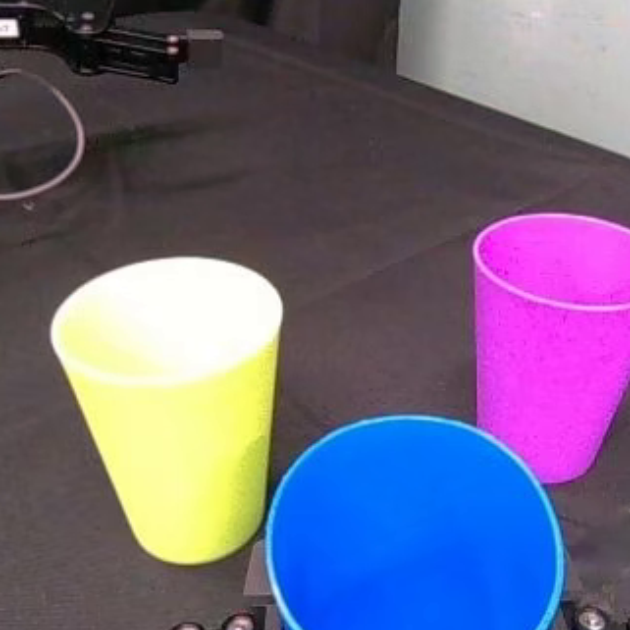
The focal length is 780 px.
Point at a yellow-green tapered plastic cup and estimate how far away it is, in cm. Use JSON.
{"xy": [165, 344], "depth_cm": 24.8}
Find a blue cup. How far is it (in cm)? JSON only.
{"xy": [415, 550], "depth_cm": 18.3}
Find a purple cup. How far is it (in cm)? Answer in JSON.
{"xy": [568, 340], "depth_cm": 23.3}
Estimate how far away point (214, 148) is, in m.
0.543
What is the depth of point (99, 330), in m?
0.227
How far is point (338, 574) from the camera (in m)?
0.182
